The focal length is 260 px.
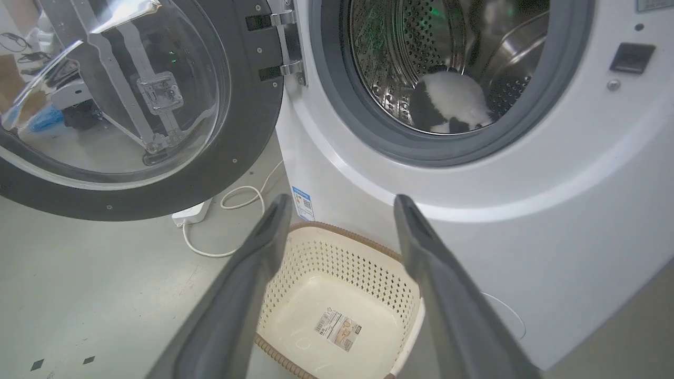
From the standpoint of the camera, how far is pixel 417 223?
0.289ft

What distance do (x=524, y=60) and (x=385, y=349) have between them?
631 millimetres

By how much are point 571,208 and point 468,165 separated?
11.6 cm

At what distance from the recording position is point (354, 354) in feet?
1.542

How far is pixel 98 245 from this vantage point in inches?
31.15

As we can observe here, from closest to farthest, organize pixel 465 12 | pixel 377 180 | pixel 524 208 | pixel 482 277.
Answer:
pixel 524 208
pixel 482 277
pixel 377 180
pixel 465 12

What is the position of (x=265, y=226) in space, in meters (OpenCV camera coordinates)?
(-0.024, 0.013, 0.091)

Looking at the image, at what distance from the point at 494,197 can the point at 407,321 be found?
293 mm

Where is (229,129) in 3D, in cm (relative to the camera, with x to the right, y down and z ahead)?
(-17.5, -9.8, 42.8)

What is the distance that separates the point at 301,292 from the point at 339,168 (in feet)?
0.979

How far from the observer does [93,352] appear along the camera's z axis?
0.523 metres

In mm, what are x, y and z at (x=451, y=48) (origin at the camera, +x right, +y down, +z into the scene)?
(276, -331, 601)

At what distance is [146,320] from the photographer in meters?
0.575

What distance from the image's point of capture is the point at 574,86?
22.0 cm

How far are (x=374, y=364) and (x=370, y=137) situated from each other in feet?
1.312

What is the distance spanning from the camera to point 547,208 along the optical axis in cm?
27.0

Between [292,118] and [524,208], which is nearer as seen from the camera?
[524,208]

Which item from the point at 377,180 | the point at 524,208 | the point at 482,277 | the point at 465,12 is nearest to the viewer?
the point at 524,208

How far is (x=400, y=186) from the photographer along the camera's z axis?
43.0cm

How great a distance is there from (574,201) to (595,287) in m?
0.114

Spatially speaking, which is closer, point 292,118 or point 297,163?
point 292,118

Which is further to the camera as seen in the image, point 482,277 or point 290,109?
point 290,109

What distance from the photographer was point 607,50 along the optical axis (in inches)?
7.60
